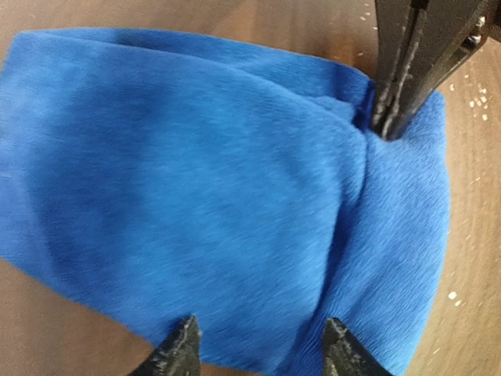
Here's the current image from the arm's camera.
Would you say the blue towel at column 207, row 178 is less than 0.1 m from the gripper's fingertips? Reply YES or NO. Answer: YES
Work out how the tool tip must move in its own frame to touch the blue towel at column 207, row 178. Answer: left 0.020 m; up 0.052 m; forward 0.029 m
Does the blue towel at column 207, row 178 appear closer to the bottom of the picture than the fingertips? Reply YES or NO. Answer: NO
